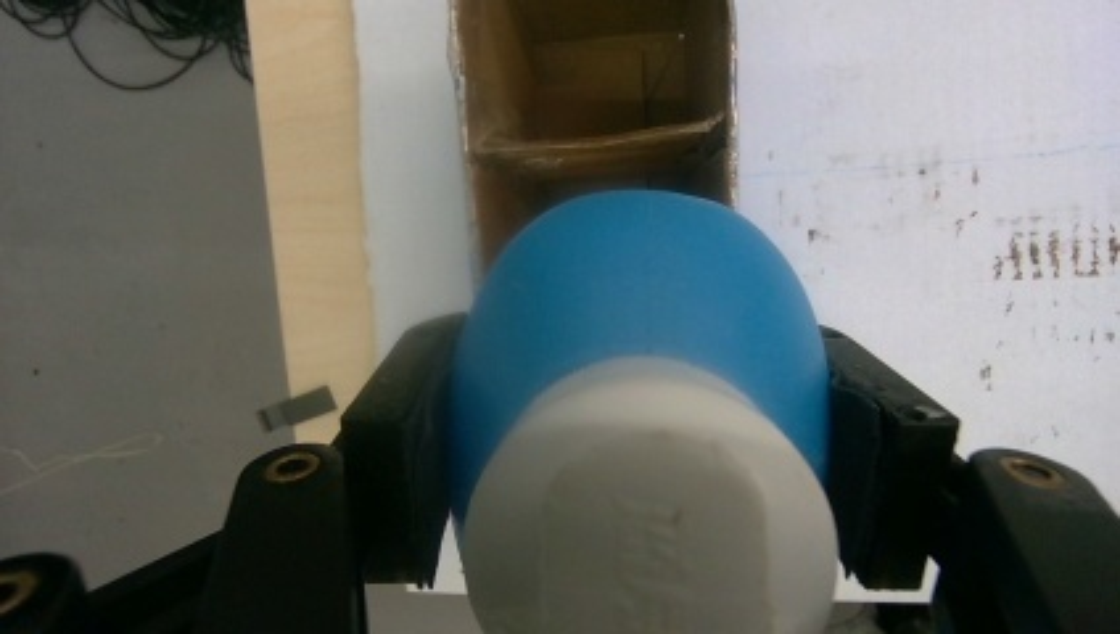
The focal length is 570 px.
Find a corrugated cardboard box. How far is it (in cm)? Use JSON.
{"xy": [595, 80], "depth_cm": 36.1}
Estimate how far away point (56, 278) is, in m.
1.098
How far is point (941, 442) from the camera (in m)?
0.069
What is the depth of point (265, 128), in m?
0.407
